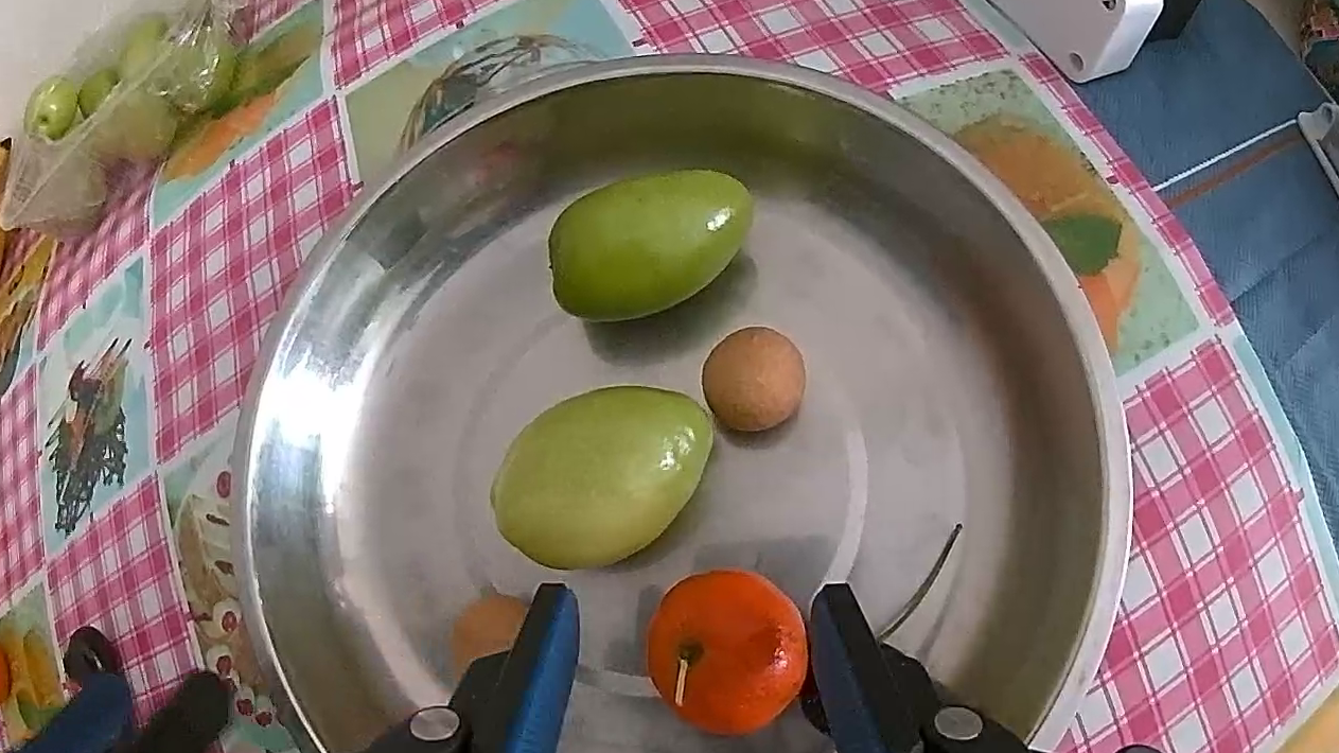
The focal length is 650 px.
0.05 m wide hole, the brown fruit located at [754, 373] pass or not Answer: yes
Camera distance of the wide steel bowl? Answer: about 0.158 m
